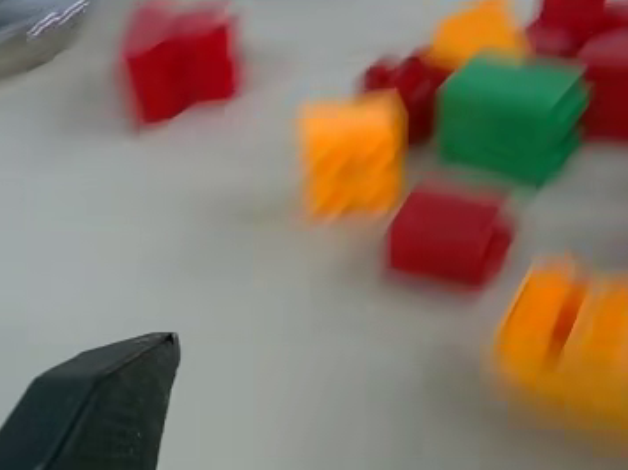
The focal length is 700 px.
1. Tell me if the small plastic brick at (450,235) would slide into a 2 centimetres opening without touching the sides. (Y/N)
N.
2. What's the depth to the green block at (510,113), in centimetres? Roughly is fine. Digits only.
23
